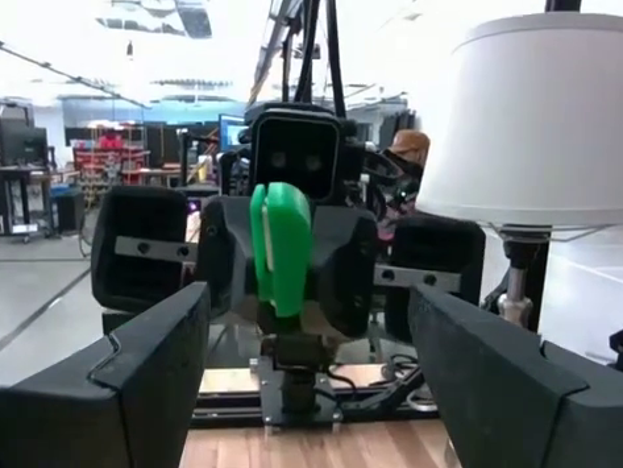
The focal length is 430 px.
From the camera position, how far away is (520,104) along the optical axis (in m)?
0.461

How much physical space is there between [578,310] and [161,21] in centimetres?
516.4

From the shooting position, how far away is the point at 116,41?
16.875 feet

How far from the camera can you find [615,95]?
450 mm

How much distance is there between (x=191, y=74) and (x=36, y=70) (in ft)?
6.595

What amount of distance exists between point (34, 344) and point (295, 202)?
3.131 meters

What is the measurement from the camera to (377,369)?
33.17 inches

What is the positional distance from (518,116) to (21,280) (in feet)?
14.347

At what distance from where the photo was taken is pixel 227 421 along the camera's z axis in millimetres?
671

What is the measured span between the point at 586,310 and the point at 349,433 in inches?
117.91

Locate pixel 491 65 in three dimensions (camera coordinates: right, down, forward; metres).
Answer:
(0.190, -0.179, 0.471)

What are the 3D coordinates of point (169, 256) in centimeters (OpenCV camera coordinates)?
(-7.1, 1.1, 20.7)

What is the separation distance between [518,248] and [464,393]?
0.518 metres

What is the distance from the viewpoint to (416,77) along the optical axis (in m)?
4.661

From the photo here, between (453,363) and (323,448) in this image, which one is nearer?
(453,363)

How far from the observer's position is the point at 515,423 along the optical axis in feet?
0.232

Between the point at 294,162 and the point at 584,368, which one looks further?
the point at 294,162

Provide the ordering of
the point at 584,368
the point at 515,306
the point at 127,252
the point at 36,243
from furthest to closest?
the point at 36,243 > the point at 515,306 > the point at 127,252 > the point at 584,368

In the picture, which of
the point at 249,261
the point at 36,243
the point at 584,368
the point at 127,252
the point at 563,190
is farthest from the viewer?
the point at 36,243

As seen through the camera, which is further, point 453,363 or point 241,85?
point 241,85

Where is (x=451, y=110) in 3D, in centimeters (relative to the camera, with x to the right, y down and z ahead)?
(16.2, -14.5, 51.8)

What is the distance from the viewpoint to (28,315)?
117.80 inches

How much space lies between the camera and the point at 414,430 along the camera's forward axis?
0.694 m
